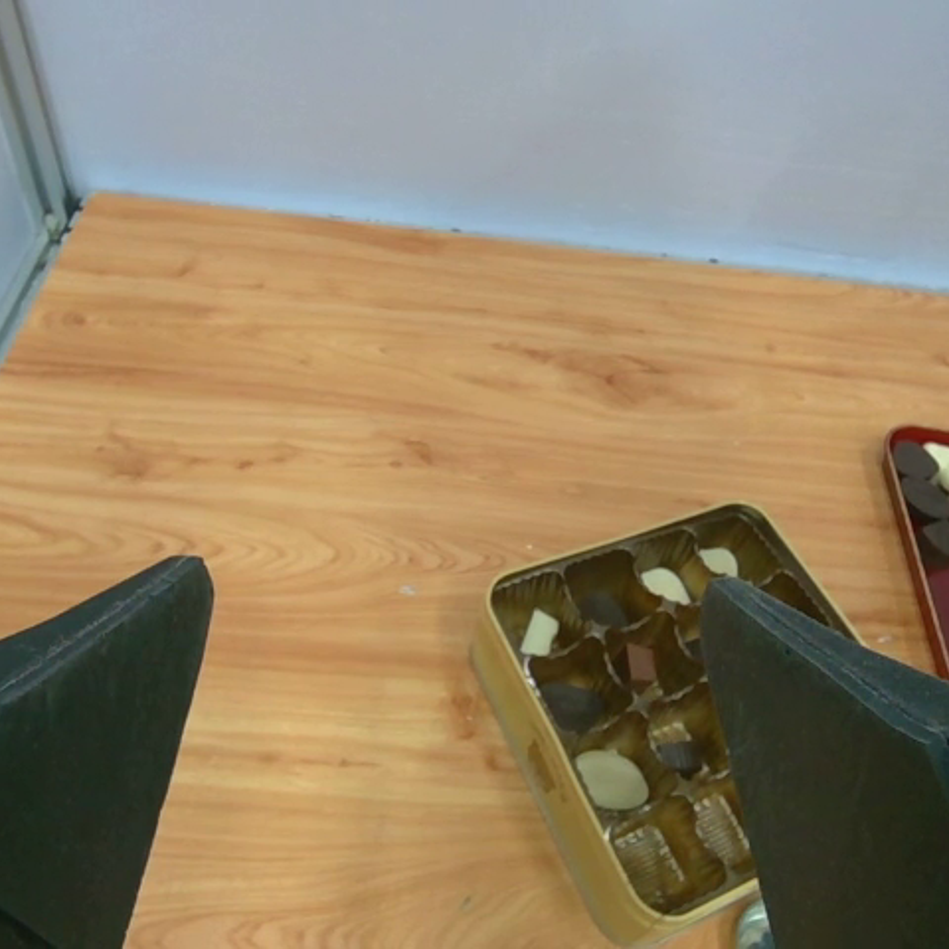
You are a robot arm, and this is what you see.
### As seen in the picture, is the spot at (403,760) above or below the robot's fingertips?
below

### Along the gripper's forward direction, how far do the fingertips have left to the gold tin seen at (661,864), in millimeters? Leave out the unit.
38

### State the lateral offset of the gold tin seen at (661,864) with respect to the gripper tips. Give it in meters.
right 0.095

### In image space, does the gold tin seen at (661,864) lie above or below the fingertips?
below

